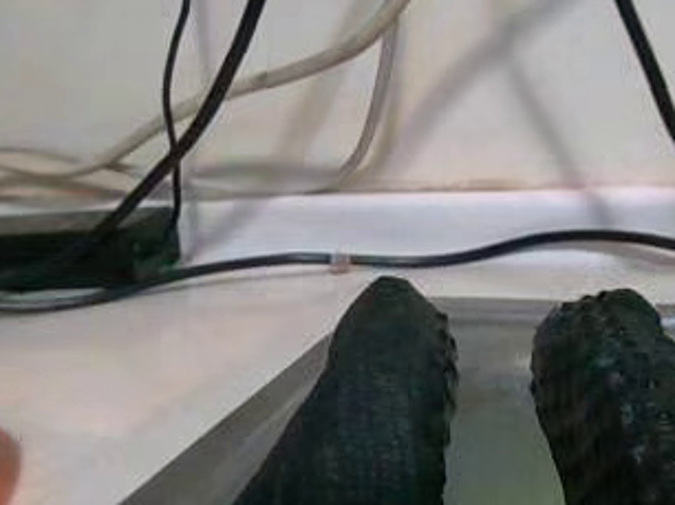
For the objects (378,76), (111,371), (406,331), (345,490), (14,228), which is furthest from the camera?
(14,228)

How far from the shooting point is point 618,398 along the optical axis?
0.075 m

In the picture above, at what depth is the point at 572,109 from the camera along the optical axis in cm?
42.2

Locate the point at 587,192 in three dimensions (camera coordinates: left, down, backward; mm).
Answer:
(-123, -29, -425)

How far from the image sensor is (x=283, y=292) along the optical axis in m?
0.441

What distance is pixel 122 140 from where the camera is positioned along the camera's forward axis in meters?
0.494

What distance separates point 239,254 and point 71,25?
163 millimetres

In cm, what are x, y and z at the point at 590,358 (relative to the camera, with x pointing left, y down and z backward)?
(-2.4, 1.0, -8.3)

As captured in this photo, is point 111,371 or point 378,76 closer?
point 111,371

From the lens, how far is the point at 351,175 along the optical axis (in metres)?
0.480

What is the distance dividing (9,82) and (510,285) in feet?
1.084

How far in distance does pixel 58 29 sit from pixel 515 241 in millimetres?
289

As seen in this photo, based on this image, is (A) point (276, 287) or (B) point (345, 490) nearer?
(B) point (345, 490)

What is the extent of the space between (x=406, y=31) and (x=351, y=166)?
0.251 ft

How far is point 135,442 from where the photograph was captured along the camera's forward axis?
0.305 m

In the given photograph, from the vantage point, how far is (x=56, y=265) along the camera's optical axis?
1.583ft

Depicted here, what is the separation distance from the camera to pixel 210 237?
20.02 inches

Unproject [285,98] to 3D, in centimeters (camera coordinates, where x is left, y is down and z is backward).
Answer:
(2.7, -8.2, -47.8)

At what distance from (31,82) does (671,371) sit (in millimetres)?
522

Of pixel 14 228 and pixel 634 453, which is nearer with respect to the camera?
pixel 634 453

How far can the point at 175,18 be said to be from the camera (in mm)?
487

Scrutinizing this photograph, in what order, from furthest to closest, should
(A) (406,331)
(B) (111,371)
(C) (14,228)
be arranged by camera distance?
(C) (14,228) → (B) (111,371) → (A) (406,331)

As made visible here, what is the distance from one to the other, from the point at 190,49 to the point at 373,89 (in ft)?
0.354
